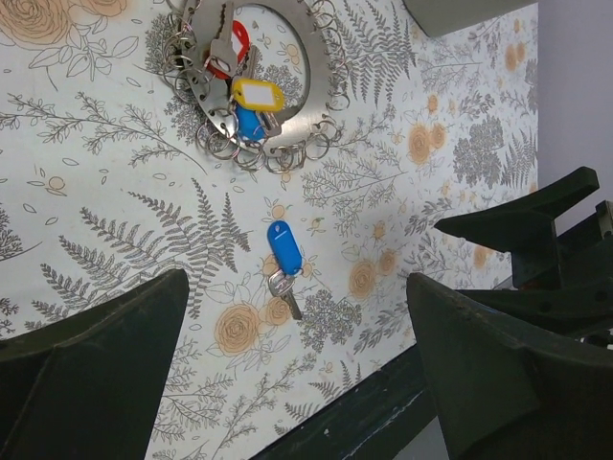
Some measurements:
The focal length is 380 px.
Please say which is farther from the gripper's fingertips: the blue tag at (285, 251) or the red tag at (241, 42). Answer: The red tag
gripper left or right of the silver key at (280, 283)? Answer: Right
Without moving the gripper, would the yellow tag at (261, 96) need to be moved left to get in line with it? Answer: Nope
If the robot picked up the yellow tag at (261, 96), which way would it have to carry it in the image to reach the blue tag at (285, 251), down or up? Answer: Down
